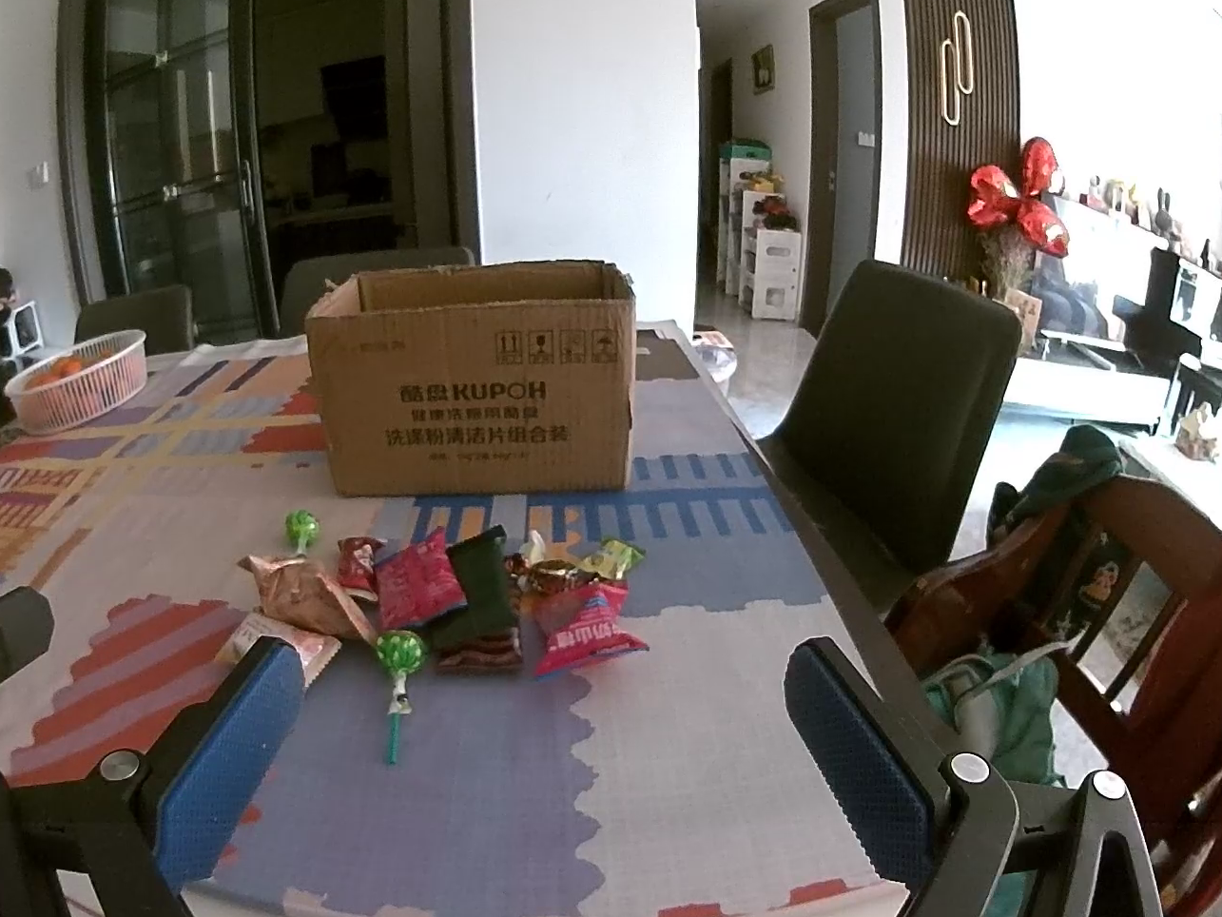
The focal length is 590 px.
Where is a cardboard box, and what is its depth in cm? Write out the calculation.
Location: (454, 380)
Edges: (312, 385), (633, 373)
Size in pixels = sqrt((633 - 312)**2 + (385 - 373)**2) = 321 px
Physical size ~ 23.1 cm
Distance = focal length * physical size / size in pixels = 590 * 23.1 / 321 = 42.5 cm
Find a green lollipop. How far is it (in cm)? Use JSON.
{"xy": [401, 650], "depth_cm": 28.6}
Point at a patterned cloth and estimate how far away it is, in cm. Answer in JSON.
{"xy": [644, 791], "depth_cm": 23.1}
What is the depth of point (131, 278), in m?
1.71
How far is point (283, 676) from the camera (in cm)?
9.6
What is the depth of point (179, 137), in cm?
146.7
